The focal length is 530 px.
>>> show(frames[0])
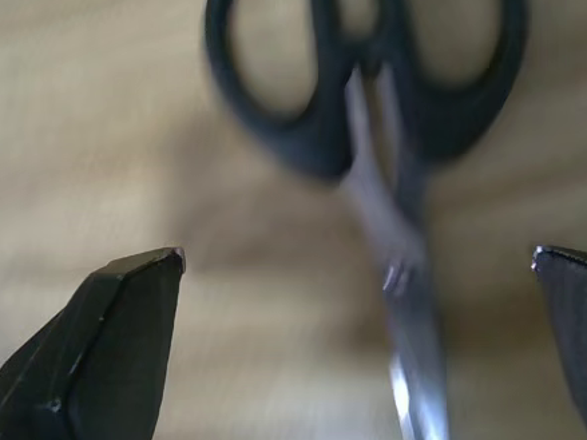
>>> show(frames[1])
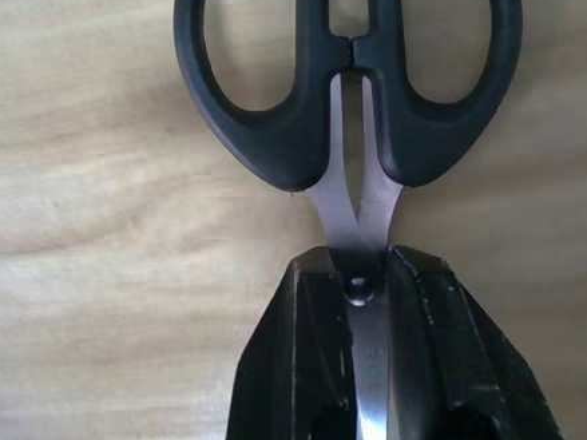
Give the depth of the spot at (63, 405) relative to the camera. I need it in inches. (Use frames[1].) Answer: Close to 4.7 in.
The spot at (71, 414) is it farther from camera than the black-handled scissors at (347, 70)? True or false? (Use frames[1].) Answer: true
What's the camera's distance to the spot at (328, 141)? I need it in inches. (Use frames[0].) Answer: It's about 4.3 in away.
